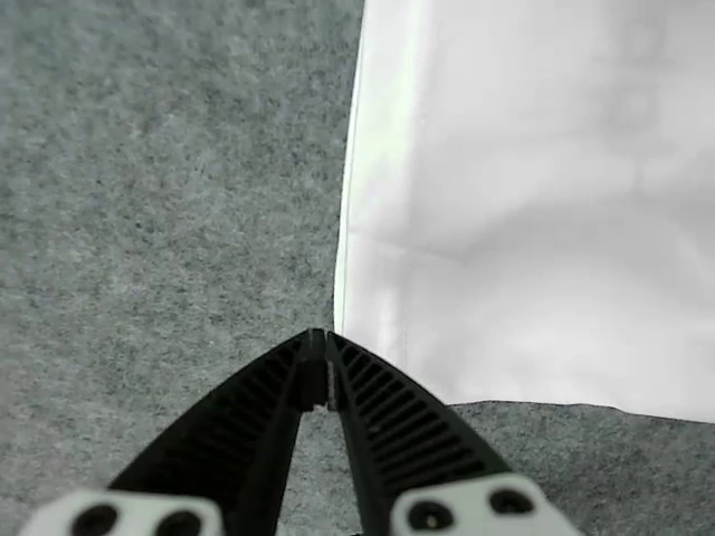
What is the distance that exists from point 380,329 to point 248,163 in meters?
0.072

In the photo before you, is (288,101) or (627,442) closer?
(288,101)

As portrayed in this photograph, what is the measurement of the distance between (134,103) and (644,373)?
19.3 centimetres

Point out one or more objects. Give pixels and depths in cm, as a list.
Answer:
- hem [349,223]: 16.0 cm

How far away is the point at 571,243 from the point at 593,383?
5.9 centimetres

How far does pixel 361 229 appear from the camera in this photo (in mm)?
161

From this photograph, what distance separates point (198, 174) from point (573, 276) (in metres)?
0.125

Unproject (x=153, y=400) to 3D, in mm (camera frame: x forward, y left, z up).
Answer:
(191, 72, -52)

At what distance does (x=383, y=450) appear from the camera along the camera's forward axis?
0.087 meters

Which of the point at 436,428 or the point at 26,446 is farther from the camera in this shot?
the point at 26,446

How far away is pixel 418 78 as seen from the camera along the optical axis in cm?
14.1

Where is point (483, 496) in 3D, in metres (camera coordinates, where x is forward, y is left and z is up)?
(0.075, -0.020, -0.034)

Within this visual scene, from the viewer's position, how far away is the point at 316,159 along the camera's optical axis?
0.151 meters

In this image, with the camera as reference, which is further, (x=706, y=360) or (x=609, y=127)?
(x=706, y=360)

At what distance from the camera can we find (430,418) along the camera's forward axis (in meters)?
0.096

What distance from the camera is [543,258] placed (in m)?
0.165

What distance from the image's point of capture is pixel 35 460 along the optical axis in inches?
8.05

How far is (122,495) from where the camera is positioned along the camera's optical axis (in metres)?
0.074
